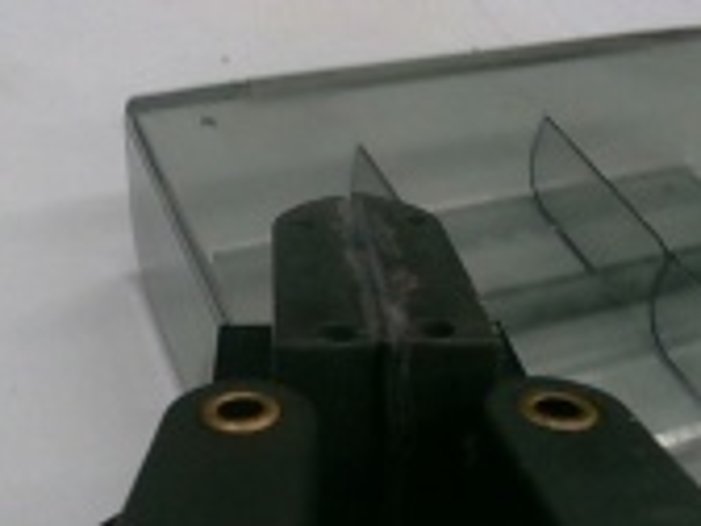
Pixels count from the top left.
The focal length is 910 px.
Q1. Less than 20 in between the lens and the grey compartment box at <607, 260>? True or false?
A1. True

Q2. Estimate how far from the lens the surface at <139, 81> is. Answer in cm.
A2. 29 cm or so.

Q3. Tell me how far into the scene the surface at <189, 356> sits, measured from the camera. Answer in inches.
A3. I'd estimate 8 in.

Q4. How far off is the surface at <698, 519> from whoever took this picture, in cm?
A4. 7 cm from the camera.

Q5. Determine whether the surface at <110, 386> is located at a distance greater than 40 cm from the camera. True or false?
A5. False

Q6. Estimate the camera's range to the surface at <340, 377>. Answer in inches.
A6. About 3 in from the camera.

